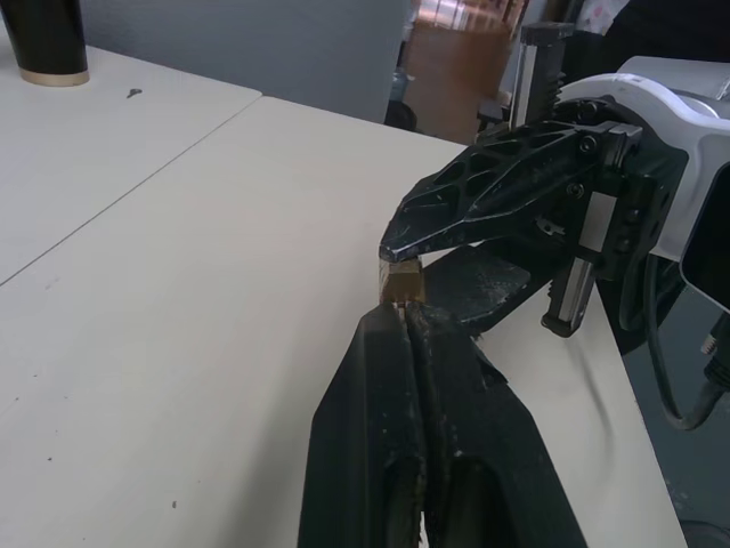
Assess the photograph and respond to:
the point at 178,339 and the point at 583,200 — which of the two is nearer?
the point at 583,200

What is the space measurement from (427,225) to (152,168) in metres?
0.351

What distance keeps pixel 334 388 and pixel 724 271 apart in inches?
4.80

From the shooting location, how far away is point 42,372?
215 millimetres

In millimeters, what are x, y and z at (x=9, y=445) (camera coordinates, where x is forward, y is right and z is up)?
(187, -152, -73)

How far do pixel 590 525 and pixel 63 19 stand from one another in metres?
0.638

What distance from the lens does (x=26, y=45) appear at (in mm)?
463

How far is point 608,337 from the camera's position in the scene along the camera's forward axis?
0.312 metres

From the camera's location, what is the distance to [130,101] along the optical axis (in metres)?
0.491

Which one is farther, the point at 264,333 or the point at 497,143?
the point at 264,333

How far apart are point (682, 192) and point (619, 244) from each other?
0.082ft

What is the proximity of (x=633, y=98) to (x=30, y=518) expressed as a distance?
261 millimetres

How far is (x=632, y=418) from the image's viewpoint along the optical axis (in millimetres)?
262

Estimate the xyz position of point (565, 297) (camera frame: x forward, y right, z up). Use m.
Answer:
(0.154, 0.069, -0.008)

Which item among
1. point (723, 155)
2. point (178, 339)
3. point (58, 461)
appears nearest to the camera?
point (723, 155)

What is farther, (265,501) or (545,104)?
(265,501)

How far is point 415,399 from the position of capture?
66 mm

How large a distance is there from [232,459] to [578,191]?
180 mm

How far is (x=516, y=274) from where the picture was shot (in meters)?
0.133

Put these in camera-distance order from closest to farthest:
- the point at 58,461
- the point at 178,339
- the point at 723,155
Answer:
1. the point at 723,155
2. the point at 58,461
3. the point at 178,339

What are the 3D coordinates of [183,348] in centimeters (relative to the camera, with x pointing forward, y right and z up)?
(24.5, -10.1, -4.1)

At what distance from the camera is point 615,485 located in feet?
0.752

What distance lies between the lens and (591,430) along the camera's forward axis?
25.3cm
